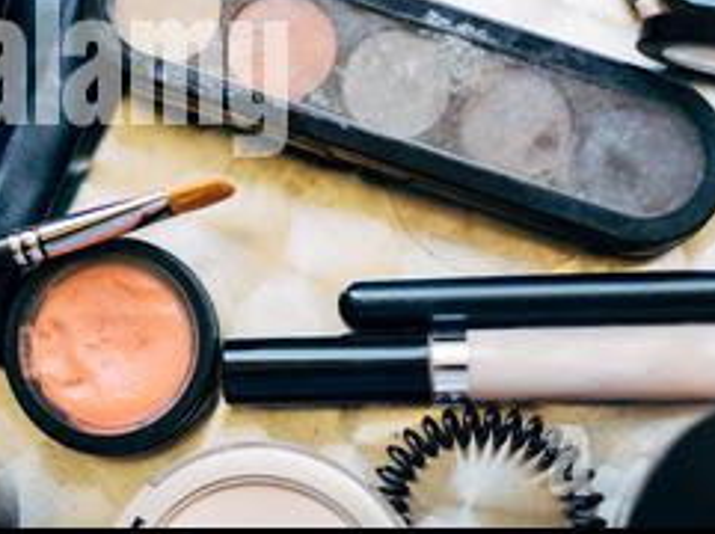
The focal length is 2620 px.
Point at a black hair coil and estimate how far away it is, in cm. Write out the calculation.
Location: (496, 440)
Endpoints: (390, 446), (594, 473)
Span in the image = sqrt((594 - 390)^2 + (473 - 446)^2) = 206 px
Physical span ≈ 4.6 cm
Depth = focal length * physical span / span in the image = 2620 * 4.6 / 206 = 58.5 cm
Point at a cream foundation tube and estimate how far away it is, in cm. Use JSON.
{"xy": [508, 366], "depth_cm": 57.4}
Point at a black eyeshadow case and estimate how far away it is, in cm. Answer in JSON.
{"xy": [413, 152], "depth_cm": 59.5}
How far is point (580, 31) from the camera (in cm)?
61.5
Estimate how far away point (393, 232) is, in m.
0.611
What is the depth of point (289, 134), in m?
0.607
